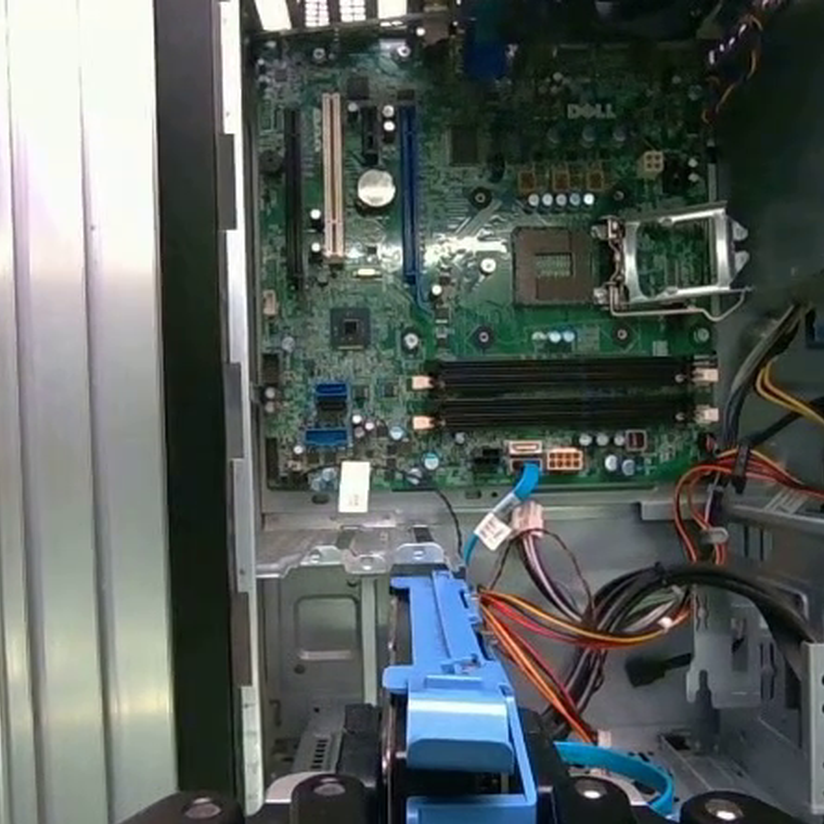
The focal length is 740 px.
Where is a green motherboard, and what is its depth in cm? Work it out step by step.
Position in the image: (438, 342)
Opposite edges: (481, 60), (486, 487)
Span in the image = √((486 − 481)² + (487 − 60)²) = 427 px
True span ≈ 22.9 cm
Depth = focal length × true span ÷ span in the image = 740 × 22.9 ÷ 427 = 39.7 cm
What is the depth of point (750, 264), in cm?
36.8
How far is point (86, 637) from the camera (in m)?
0.412
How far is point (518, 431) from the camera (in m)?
0.394
